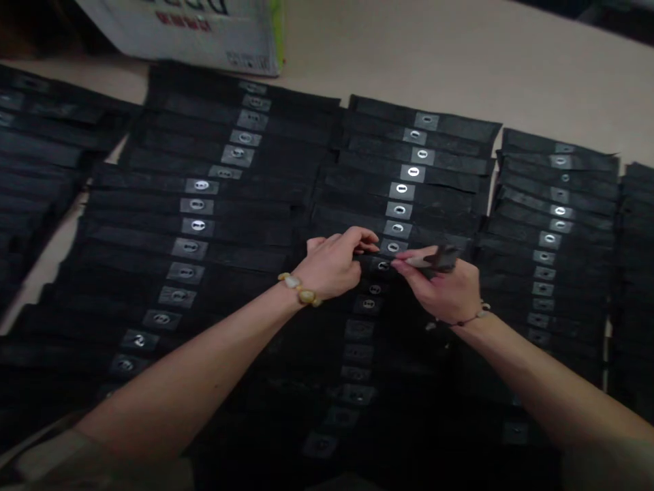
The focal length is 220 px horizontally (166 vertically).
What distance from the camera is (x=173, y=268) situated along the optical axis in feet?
0.976

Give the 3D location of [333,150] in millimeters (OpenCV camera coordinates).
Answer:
(12, -194, 334)

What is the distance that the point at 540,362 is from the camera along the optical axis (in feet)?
0.620

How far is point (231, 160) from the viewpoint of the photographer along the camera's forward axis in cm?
32.6

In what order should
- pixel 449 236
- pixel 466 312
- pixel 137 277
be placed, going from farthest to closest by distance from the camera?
pixel 449 236 > pixel 137 277 > pixel 466 312

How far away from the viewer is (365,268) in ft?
1.004

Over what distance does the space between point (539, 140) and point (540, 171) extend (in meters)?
0.085

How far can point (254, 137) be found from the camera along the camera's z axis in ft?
1.091

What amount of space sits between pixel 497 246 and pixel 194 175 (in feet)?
1.560

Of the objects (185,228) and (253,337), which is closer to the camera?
(253,337)

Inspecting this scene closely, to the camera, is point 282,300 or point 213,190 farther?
point 213,190

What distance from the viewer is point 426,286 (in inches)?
9.07

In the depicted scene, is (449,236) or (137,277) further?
(449,236)

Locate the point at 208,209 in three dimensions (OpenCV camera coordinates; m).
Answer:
(-0.159, -0.065, 0.313)

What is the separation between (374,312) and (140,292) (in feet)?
0.989

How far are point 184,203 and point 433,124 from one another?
0.422 meters

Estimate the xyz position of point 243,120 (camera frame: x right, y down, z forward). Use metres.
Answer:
(-0.121, -0.245, 0.333)

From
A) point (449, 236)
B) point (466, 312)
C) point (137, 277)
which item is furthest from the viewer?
point (449, 236)

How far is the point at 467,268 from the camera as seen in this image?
216 millimetres

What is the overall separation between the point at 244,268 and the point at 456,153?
1.370 ft

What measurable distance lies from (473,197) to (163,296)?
48.7cm

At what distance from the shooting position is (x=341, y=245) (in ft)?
0.828

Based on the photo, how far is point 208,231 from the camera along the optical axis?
0.311 meters
